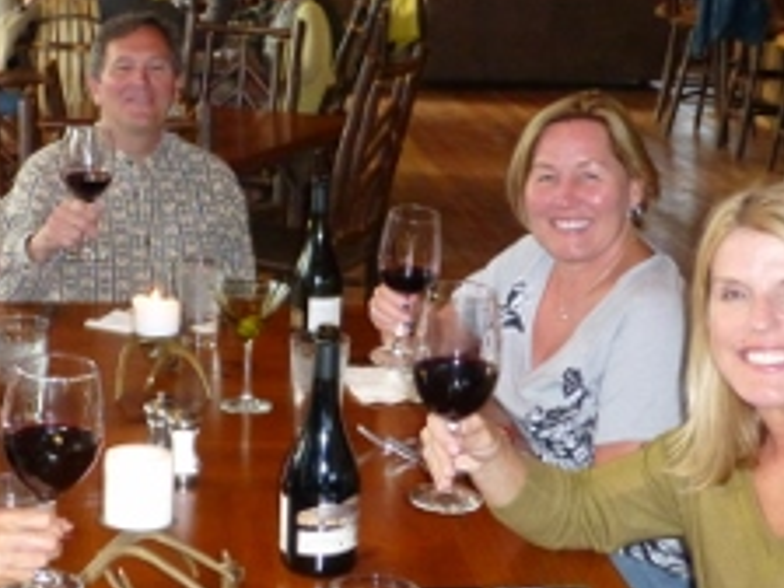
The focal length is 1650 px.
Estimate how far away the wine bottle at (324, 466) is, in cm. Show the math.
Edges: (320, 330), (320, 576)
Actual span ≈ 29.4 cm
Apparent span = 576 − 330 = 246 px
Depth = focal length × actual span ÷ apparent span = 1650 × 29.4 ÷ 246 = 197.2 cm
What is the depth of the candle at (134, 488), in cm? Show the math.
Edges: (139, 443), (139, 533)
Actual span ≈ 9.9 cm
Apparent span = 533 − 443 = 90 px
Depth = focal length × actual span ÷ apparent span = 1650 × 9.9 ÷ 90 = 181.5 cm
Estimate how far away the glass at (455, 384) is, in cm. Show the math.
Edges: (464, 281), (443, 515)
Actual span ≈ 24.8 cm
Apparent span = √((464 − 443)² + (515 − 281)²) = 235 px
Depth = focal length × actual span ÷ apparent span = 1650 × 24.8 ÷ 235 = 174.1 cm
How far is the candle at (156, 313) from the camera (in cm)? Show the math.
Edges: (156, 288), (156, 339)
Actual span ≈ 8.1 cm
Apparent span = 339 − 288 = 51 px
Depth = focal length × actual span ÷ apparent span = 1650 × 8.1 ÷ 51 = 262.1 cm
